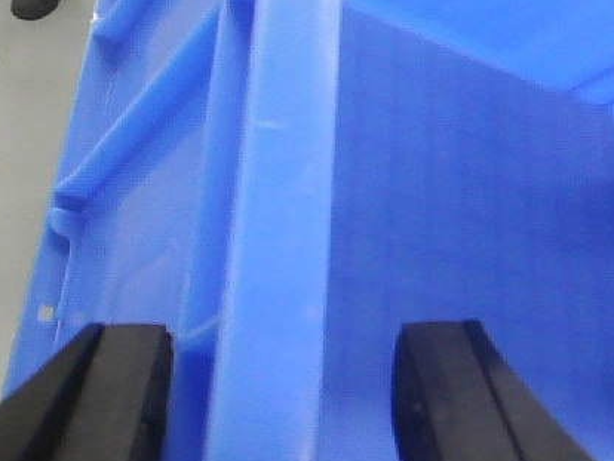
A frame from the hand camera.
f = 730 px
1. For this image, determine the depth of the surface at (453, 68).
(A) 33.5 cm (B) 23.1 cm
A
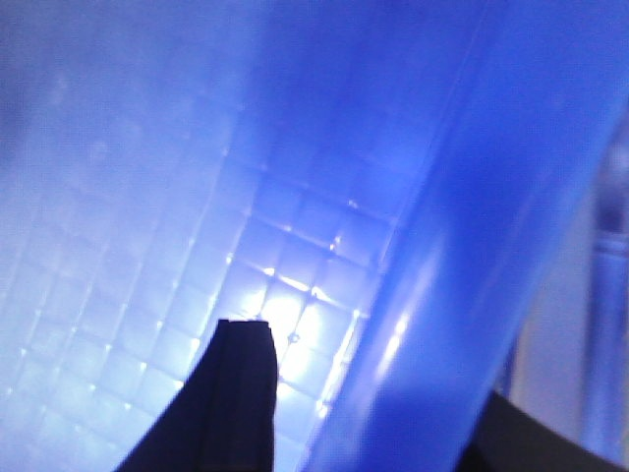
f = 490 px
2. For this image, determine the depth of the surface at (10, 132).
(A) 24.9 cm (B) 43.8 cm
A
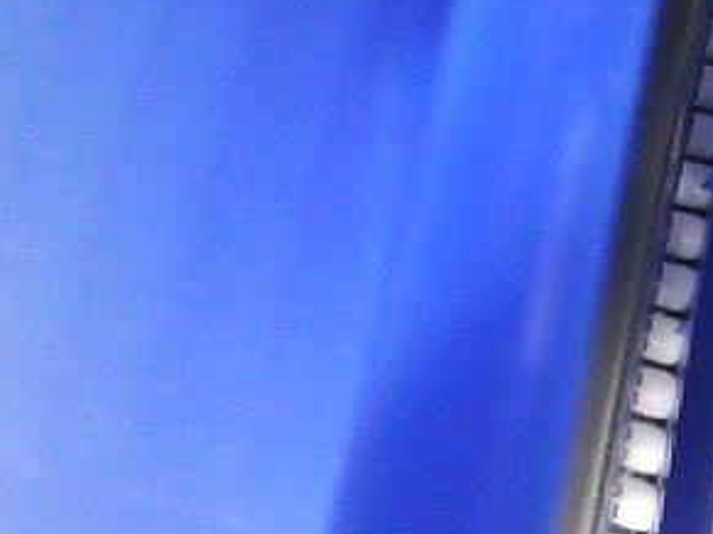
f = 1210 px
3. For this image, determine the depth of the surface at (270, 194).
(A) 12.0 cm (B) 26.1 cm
B
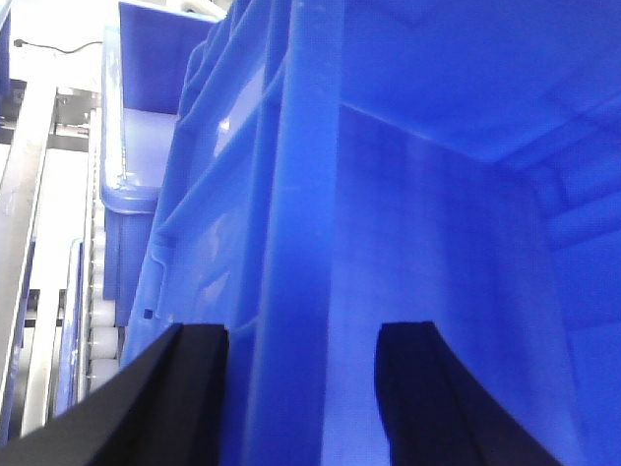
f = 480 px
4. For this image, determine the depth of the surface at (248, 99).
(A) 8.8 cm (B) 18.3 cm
B
